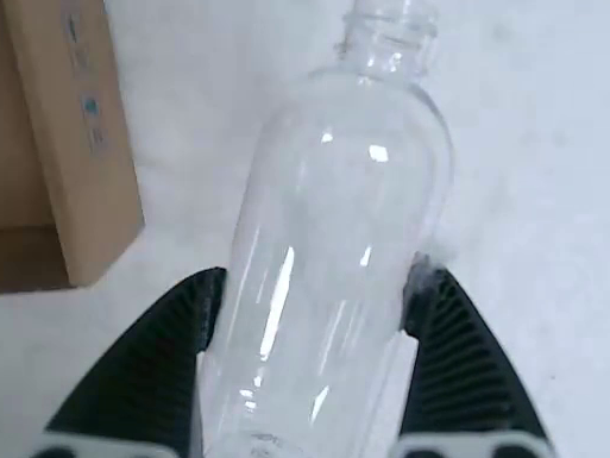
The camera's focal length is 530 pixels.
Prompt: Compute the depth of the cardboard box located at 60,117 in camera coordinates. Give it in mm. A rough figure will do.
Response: 147 millimeters from the camera.

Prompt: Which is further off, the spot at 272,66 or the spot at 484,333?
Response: My answer is the spot at 272,66.

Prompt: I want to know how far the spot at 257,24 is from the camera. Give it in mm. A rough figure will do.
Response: Around 180 millimeters.

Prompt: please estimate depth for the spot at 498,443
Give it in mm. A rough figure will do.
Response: The camera is 78 millimeters from the spot at 498,443.

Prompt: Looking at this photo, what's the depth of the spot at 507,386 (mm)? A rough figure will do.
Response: 92 millimeters, roughly.

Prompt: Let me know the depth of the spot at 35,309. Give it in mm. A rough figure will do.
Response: It's roughly 214 millimeters from the lens.

